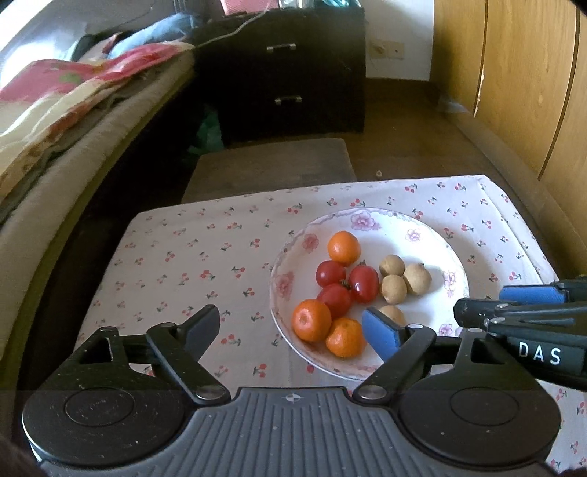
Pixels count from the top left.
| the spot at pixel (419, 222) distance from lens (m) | 0.269 |
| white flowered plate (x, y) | (420, 227) |
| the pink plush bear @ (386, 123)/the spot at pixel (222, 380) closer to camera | not visible |
